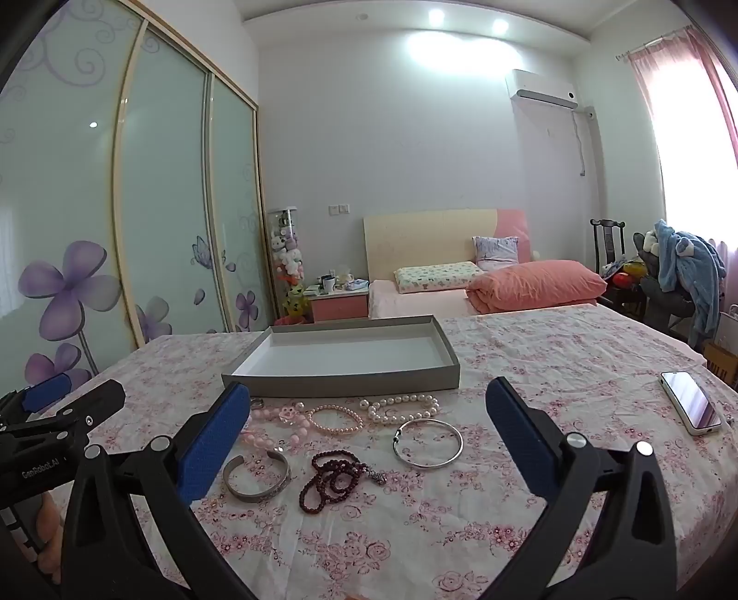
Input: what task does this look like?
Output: It looks like picking up the jewelry and putting it in the tray.
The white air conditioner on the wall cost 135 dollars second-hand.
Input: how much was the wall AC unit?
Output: 135 dollars
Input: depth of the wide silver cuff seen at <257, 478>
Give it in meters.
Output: About 0.22 m.
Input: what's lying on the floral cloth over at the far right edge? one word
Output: phone
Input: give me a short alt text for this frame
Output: A gripper's view of a bedroom with jewelry and an empty tray laid out on a floral cloth.
